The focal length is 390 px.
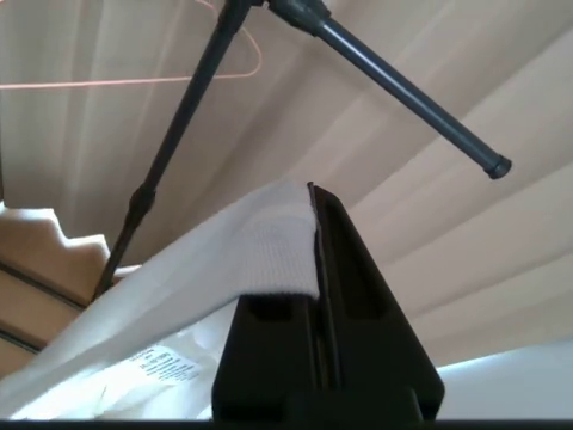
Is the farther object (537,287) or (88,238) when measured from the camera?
(88,238)

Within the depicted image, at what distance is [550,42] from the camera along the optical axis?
20.35 inches

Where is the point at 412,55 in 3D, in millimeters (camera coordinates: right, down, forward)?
(187, -238, 581)

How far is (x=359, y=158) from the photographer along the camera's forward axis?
2.471ft

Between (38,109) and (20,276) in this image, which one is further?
(20,276)

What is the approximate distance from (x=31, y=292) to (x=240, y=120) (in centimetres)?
88.6

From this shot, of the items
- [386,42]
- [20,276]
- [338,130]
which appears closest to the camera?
[386,42]

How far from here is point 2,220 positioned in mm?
1213

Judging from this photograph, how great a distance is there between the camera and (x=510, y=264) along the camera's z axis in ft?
2.713

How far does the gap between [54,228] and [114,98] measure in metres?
0.685

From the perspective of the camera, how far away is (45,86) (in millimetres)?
854

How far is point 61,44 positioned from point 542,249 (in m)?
1.051

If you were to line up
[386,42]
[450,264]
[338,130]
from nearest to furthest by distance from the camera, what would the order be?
[386,42] < [338,130] < [450,264]

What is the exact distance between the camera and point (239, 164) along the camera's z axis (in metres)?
0.896

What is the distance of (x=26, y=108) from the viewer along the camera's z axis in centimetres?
89.0

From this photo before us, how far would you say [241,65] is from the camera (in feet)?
2.273

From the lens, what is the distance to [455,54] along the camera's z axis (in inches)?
22.23

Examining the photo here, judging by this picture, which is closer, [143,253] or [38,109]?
[38,109]

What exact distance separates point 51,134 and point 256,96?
0.594 m

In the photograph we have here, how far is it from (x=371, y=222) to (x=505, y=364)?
0.575 metres

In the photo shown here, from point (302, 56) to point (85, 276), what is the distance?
103.8 cm

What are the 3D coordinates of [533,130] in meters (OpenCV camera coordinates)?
(0.379, -0.129, 0.603)

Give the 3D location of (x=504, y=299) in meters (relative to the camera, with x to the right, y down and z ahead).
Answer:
(0.508, 0.197, 0.914)
